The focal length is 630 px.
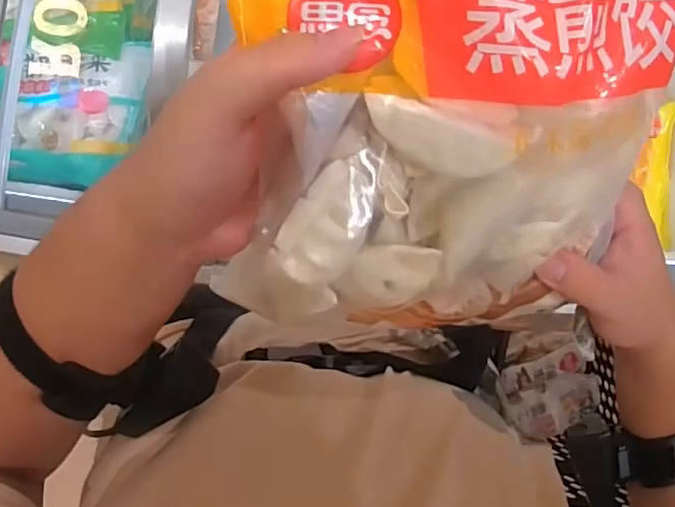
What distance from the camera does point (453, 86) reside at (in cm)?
23.4

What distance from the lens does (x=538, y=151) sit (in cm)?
23.7

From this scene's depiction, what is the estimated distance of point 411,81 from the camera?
0.240 meters

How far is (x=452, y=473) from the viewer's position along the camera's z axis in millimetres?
302

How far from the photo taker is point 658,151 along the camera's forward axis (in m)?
0.758

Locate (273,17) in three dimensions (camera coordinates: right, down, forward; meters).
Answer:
(-0.024, -0.090, 0.227)

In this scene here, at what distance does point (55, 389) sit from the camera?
0.275 metres

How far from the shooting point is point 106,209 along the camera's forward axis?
24.0cm

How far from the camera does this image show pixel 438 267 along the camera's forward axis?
0.269 meters

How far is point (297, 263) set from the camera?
0.260 metres
